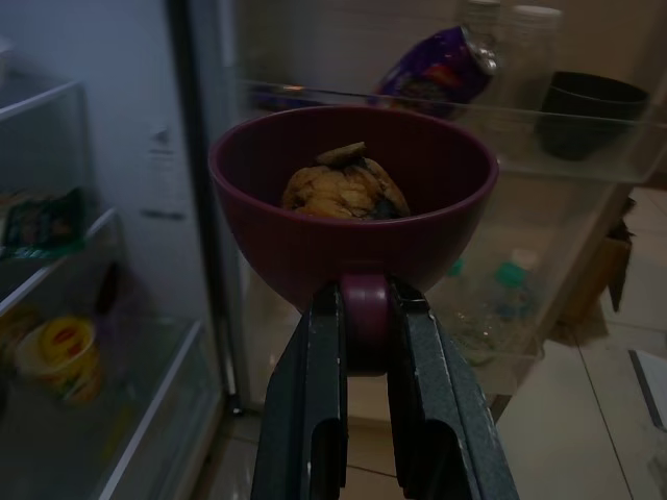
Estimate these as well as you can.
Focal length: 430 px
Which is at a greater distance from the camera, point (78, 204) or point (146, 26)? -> point (78, 204)
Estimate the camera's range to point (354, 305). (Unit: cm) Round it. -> 10
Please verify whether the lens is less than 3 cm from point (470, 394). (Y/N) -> N.
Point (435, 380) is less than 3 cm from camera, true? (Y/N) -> N.
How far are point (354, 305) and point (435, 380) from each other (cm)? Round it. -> 3
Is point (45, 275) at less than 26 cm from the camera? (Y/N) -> N.
